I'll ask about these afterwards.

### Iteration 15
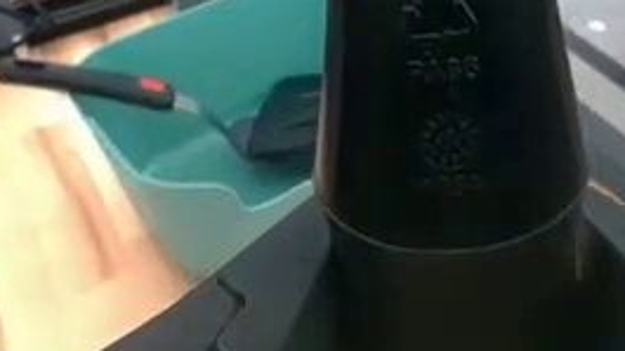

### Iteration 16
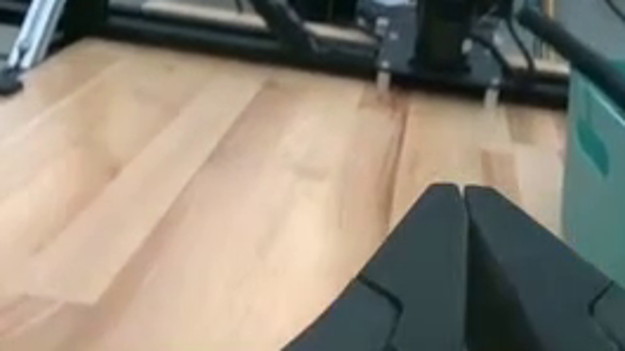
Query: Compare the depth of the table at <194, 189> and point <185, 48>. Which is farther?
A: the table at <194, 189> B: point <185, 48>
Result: B
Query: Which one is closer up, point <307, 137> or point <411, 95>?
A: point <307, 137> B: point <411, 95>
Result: A
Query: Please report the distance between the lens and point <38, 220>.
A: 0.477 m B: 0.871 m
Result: A
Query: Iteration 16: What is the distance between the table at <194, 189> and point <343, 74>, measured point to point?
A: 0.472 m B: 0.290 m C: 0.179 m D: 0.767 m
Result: B
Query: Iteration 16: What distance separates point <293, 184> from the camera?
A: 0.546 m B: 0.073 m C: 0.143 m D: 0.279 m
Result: A
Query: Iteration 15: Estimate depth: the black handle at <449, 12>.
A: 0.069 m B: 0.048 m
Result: A
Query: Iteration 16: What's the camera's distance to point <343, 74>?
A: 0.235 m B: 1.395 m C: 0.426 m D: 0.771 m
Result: D
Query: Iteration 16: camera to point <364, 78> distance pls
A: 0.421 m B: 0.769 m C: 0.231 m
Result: B
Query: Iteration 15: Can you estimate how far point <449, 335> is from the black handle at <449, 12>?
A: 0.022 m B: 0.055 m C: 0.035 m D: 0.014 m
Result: C
